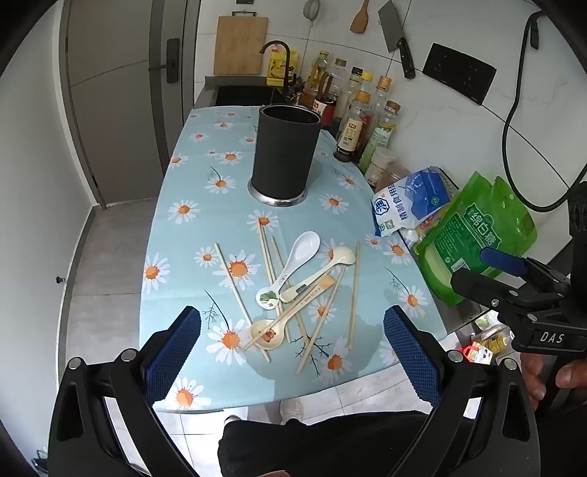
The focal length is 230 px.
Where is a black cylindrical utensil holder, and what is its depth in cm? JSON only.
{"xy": [284, 154], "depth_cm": 34.2}
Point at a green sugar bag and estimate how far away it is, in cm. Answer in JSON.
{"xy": [473, 235], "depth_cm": 28.7}
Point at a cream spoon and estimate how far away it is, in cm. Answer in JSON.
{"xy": [323, 269], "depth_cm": 34.2}
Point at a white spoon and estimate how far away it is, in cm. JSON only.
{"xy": [293, 264], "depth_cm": 34.0}
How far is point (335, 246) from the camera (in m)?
0.385
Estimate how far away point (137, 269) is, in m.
1.181
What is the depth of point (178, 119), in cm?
109.6
